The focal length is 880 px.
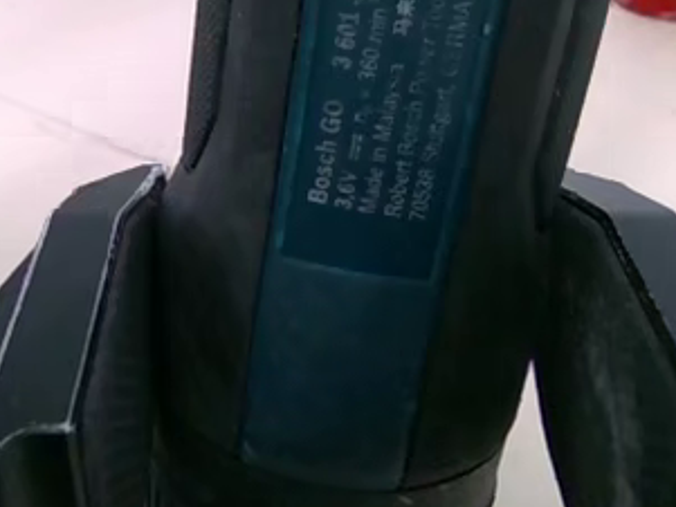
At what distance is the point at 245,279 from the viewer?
0.07 meters

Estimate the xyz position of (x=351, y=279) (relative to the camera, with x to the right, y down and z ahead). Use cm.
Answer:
(0.1, 0.2, 7.2)

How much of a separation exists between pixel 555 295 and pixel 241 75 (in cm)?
3.5

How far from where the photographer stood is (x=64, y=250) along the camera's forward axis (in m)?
0.07

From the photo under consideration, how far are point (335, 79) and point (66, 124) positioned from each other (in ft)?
1.27

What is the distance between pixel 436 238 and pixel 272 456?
0.03 m

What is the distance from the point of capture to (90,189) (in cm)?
8.3

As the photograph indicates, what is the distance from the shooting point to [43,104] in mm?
448

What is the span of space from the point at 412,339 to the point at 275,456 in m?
0.02

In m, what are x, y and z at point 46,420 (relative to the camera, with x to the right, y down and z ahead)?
(-0.020, 0.011, 0.058)

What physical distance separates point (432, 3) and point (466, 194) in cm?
1.5

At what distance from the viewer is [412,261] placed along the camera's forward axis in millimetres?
71

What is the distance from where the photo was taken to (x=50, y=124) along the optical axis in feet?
1.40

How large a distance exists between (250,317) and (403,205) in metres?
0.02

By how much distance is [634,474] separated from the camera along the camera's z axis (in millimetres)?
69

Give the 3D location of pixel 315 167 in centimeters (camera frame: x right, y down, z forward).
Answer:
(-0.2, -0.7, 6.8)

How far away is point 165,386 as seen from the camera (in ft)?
0.27

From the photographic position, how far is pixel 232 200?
0.07 m
